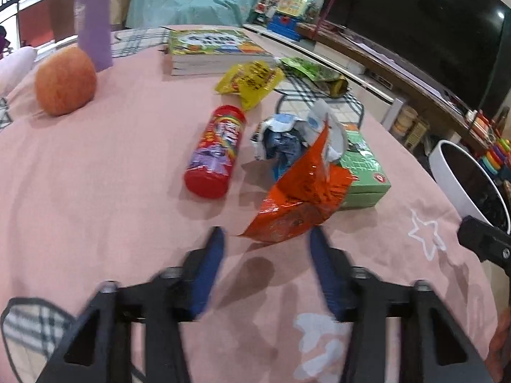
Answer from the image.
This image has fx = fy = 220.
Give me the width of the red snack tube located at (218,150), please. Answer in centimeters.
Just about 3 centimeters.
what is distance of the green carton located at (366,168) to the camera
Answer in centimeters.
Approximately 18 centimeters.
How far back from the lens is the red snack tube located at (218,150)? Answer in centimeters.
It's roughly 16 centimeters from the lens.
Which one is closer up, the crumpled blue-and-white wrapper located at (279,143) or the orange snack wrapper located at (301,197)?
Looks like the orange snack wrapper.
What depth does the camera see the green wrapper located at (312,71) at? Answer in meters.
Somewhere near 0.33 meters.
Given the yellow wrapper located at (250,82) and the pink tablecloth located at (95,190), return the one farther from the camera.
Looks like the yellow wrapper.
